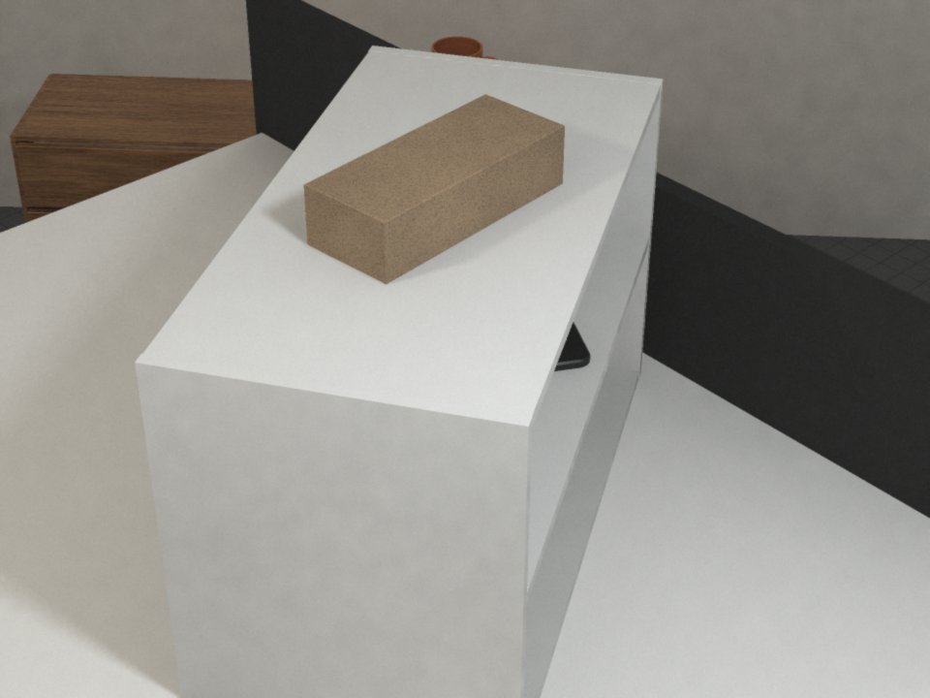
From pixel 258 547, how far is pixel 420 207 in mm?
250

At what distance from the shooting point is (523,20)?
3.022 metres

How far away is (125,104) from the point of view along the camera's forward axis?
2.466 meters

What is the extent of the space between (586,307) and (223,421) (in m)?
0.405

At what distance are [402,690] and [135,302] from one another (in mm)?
639

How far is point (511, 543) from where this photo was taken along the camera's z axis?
40.56 inches

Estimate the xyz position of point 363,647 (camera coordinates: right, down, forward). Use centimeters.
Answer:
(-6.9, 20.2, 111.8)

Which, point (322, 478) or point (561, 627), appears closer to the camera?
point (322, 478)

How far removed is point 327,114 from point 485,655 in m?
0.462

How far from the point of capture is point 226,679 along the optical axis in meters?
1.174

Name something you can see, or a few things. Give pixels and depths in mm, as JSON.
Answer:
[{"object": "box", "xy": [433, 187], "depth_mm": 1113}]

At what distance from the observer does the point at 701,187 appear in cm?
319.3

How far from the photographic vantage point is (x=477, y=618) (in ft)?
3.525

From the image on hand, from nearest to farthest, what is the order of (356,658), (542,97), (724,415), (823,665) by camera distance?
(356,658) < (823,665) < (542,97) < (724,415)

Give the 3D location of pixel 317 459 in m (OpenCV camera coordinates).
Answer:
(-0.093, 0.069, 1.034)

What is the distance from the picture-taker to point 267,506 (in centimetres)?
106.8

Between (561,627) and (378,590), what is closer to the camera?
(378,590)

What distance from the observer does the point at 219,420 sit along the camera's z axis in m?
1.037
